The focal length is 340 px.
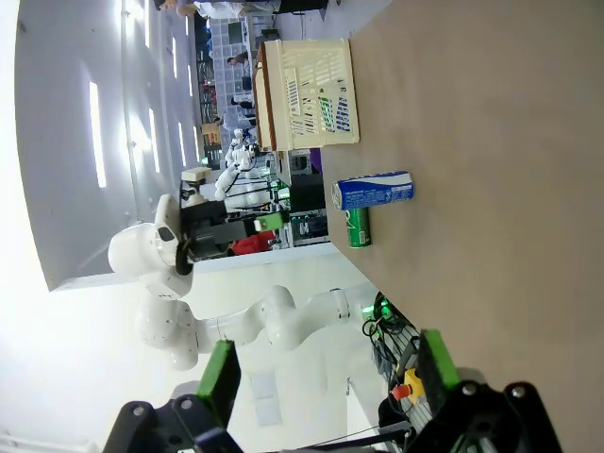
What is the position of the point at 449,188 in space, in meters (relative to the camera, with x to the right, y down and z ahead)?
(0.188, -0.062, 0.424)

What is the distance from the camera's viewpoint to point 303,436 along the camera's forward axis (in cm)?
208.9

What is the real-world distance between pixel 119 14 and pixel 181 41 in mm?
2492

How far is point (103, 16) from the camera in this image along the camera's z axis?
2.350 metres

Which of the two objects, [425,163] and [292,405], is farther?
[292,405]

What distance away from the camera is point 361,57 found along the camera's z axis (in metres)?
0.631

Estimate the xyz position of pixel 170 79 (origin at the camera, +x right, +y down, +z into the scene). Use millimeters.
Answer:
(-2127, -2422, 4687)

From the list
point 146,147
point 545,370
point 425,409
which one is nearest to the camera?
point 545,370

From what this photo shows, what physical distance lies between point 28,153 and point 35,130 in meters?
0.176

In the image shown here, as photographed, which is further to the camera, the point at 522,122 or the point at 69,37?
the point at 69,37

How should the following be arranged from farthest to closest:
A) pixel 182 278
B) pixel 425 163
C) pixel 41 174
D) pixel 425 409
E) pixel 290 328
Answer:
pixel 41 174 → pixel 290 328 → pixel 425 409 → pixel 182 278 → pixel 425 163

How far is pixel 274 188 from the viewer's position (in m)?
2.800

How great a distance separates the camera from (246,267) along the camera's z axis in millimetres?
1775

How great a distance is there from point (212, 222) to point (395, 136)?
0.340 m

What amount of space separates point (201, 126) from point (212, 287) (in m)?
4.553

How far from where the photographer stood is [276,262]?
5.911 feet

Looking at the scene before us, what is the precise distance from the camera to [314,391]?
2.002m

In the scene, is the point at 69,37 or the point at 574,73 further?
the point at 69,37

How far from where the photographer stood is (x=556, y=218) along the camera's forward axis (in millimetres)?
250

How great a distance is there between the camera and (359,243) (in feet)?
2.503

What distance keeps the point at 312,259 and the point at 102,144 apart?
2219 mm

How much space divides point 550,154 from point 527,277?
0.415ft

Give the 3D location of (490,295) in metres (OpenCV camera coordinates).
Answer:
(0.216, 0.072, 0.362)
